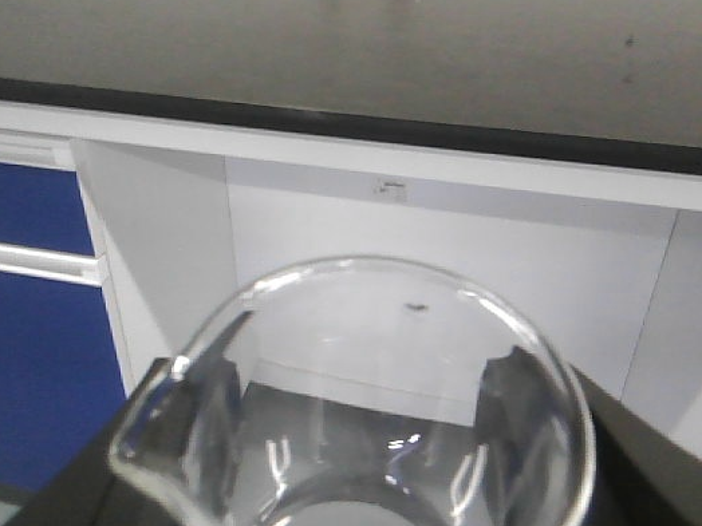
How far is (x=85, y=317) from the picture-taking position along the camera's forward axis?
82.8 cm

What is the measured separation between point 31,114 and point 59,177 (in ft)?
0.270

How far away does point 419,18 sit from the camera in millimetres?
847

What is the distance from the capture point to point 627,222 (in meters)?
0.957

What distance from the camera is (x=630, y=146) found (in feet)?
1.738

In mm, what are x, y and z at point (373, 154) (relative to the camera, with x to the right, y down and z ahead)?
(20, -98, 592)

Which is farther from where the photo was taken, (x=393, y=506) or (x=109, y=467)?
(x=393, y=506)

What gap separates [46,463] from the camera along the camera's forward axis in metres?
1.025

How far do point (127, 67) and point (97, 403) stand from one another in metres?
0.475

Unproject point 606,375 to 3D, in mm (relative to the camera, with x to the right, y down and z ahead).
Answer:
(428, 188, 1128)

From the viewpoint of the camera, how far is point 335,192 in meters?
1.053

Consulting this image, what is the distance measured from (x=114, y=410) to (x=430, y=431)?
877 millimetres

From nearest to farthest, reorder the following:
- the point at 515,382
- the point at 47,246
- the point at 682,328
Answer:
1. the point at 515,382
2. the point at 47,246
3. the point at 682,328

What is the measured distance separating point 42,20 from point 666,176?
0.720 meters

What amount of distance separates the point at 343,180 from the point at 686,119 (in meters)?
0.560

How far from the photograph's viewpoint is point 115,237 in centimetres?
79.5

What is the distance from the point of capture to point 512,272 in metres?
1.058

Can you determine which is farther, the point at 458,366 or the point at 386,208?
the point at 386,208

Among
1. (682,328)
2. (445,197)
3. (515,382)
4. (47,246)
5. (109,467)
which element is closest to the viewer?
(109,467)

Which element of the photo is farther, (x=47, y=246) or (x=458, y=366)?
(x=47, y=246)

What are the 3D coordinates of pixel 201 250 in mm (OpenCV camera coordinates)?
(-233, -19, 1041)

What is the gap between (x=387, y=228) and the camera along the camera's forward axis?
1.067 m

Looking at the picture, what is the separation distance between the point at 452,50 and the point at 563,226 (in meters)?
0.378
